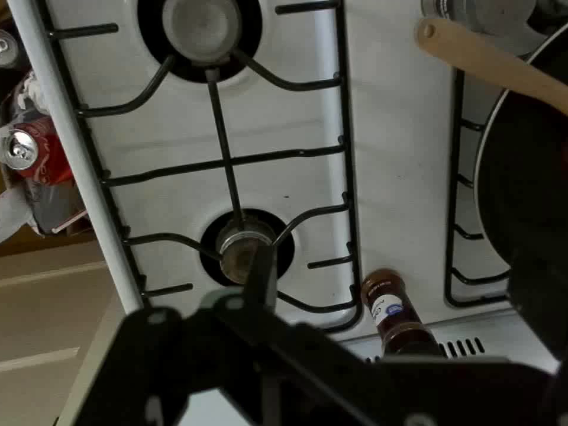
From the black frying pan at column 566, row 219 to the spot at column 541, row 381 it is 0.417 m.
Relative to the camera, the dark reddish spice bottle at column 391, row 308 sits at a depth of 0.425 m.
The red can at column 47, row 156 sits 0.591 m from the camera.
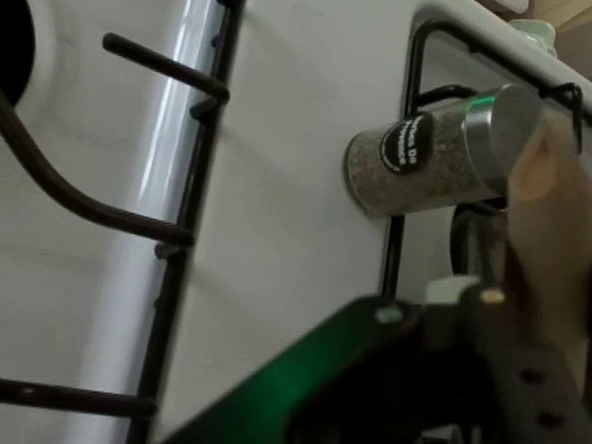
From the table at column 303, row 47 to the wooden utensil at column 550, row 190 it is 0.214 m.
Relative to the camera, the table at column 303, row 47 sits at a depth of 0.332 m.
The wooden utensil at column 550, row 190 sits 0.137 m from the camera.
